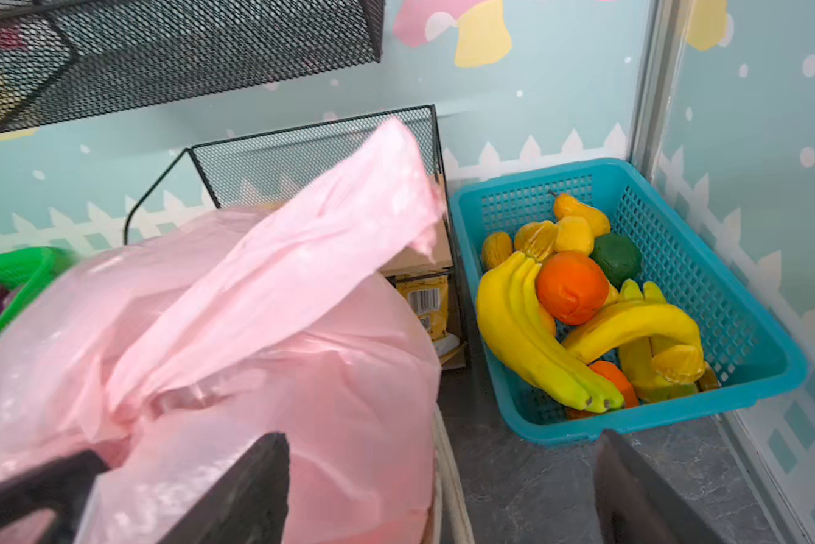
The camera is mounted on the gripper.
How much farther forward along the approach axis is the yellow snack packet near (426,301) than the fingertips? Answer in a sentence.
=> Only counting the approach direction, the yellow snack packet near (426,301) is forward of the fingertip plane by 30.2cm.
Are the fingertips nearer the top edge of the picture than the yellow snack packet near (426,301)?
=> No.
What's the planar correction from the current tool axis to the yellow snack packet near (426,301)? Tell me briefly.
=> You'd move 1.1cm to the left and 18.1cm down.
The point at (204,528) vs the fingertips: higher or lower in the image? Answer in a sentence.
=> The point at (204,528) is lower in the image.
